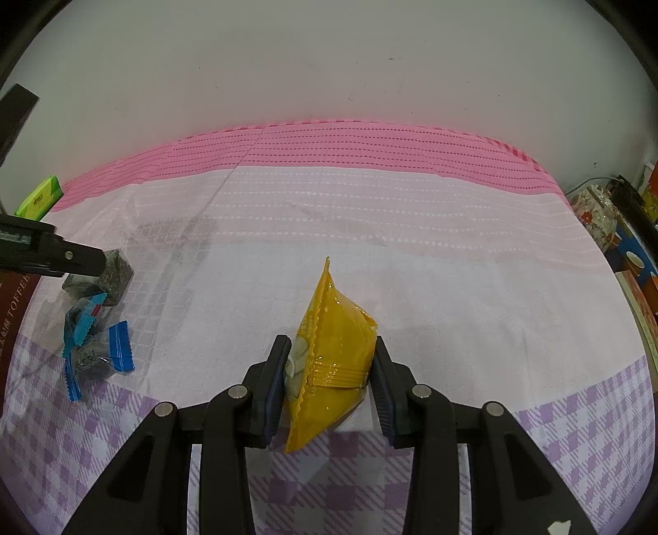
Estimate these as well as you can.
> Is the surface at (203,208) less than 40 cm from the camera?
Yes
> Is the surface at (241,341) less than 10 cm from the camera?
No
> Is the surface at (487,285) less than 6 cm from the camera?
No
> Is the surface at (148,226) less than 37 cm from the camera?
Yes
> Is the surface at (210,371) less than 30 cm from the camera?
Yes
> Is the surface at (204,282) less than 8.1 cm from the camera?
No
